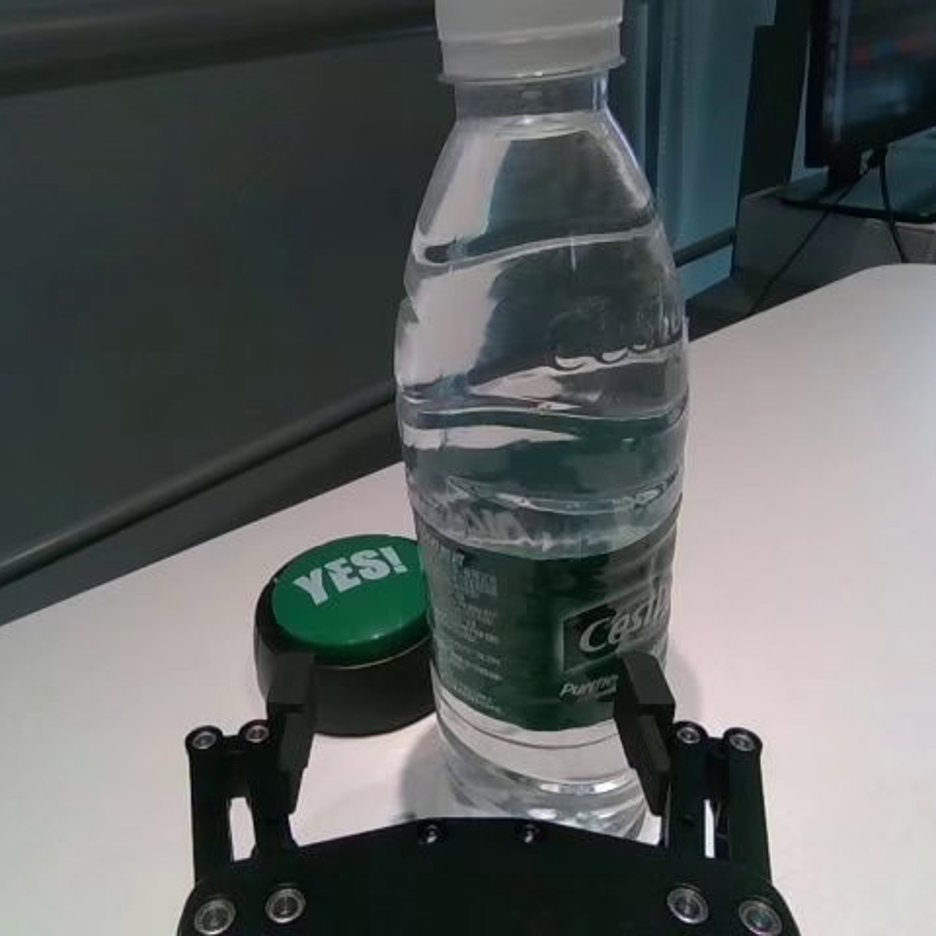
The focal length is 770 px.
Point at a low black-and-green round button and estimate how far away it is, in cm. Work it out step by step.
Pixel: (348, 621)
Edges: (333, 541), (350, 737)
Apparent size = sqrt((350 - 333)^2 + (737 - 541)^2) = 197 px
Physical size ≈ 7.5 cm
Depth = focal length * physical size / apparent size = 770 * 7.5 / 197 = 29.3 cm
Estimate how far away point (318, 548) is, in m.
0.306
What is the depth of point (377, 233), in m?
0.735
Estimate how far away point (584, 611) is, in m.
0.161
